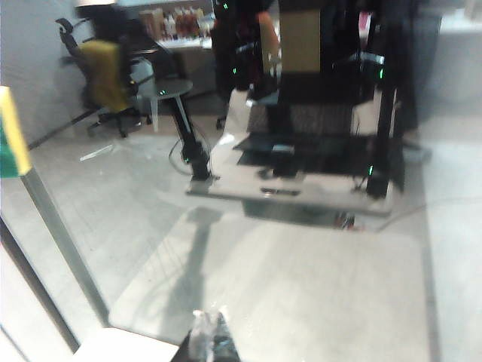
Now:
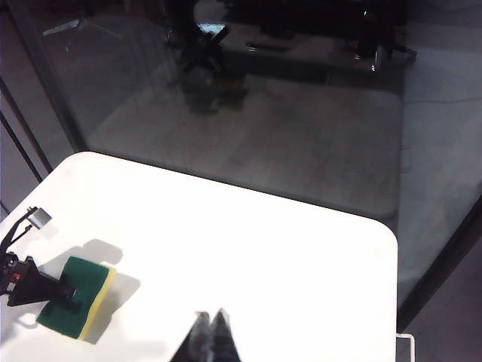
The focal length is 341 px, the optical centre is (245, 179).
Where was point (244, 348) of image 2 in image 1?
out of view
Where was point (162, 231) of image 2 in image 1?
out of view
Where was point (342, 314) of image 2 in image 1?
out of view
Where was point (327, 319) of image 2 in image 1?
out of view
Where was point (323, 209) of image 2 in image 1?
out of view
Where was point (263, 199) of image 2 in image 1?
out of view
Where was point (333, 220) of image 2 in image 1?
out of view
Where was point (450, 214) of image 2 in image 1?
out of view
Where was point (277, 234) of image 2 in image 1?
out of view
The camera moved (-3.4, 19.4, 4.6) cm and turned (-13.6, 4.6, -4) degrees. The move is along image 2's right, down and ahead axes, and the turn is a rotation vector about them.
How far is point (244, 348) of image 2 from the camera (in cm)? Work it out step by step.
Same point in image 1: out of view, so can't triangulate
Depth ≈ 50.2 cm
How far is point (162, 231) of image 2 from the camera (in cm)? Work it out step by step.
Same point in image 1: out of view, so can't triangulate
Depth ≈ 64.3 cm
